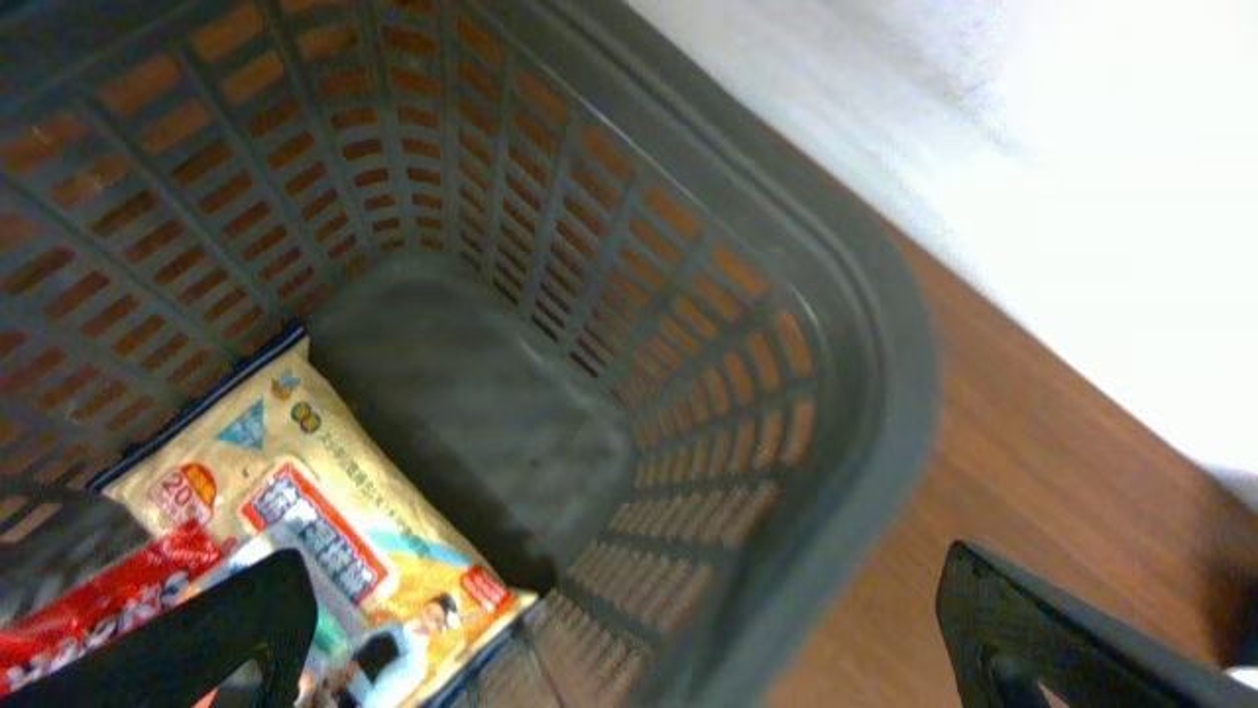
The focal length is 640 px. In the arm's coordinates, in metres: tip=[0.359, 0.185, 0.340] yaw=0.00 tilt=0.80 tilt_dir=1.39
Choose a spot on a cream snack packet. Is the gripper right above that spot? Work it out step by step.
Cream snack packet: at (264, 463)
Going straight down, the gripper lands at: (532, 572)
Error right in the picture ≈ -0.156 m
Error up in the picture ≈ 0.056 m
Picture right, in the arm's axes = (cos(yaw), sin(yaw)) = (cos(0.00), sin(0.00)) = (1.000, 0.000)
Picture up, in the arm's axes = (-sin(yaw), cos(yaw)) = (0.000, 1.000)
Move = error right × picture right + error up × picture up = -0.156 × (1.000, 0.000) + 0.056 × (0.000, 1.000) = (-0.156, 0.056) m
Target = tip + move = (0.359, 0.185) + (-0.156, 0.056) = (0.203, 0.241) m
Length of the move = √((-0.156)² + 0.056²) = 0.166 m
Lined up (within 0.02 m)? 0.166 ≥ 0.02, so no
